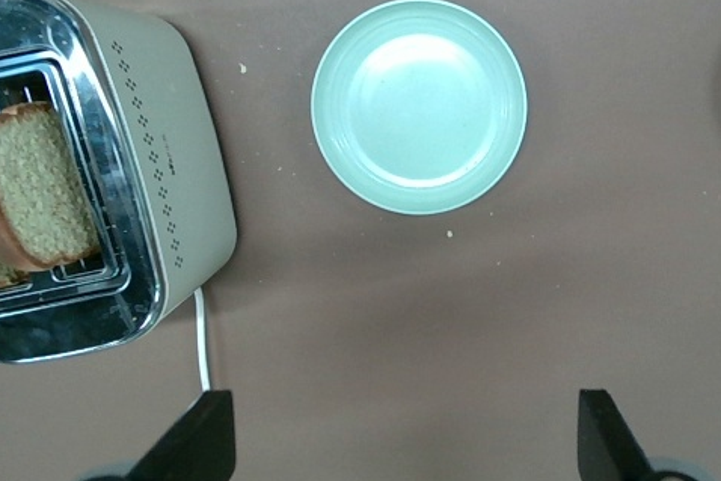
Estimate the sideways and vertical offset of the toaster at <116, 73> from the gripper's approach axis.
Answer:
To line the gripper up with the toaster at <116, 73> in its own frame, it should move 214 mm to the left and 115 mm up.
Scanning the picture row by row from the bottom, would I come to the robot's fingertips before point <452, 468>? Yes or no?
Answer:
No.
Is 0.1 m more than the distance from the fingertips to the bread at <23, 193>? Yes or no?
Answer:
No
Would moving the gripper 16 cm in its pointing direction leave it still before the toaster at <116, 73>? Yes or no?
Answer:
Yes
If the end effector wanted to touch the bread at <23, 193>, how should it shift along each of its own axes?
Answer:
Measured from the fingertips in the gripper frame, the bread at <23, 193> lies 253 mm to the left, 37 mm up and 200 mm forward.
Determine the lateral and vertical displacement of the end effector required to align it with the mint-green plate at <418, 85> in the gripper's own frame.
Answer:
In the gripper frame, pointing the fingers straight at the mint-green plate at <418, 85> calls for a shift of 16 mm to the left and 118 mm up.
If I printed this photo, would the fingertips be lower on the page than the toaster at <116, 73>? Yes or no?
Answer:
Yes.
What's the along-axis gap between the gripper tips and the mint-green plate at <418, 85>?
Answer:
I'd say 401 mm.
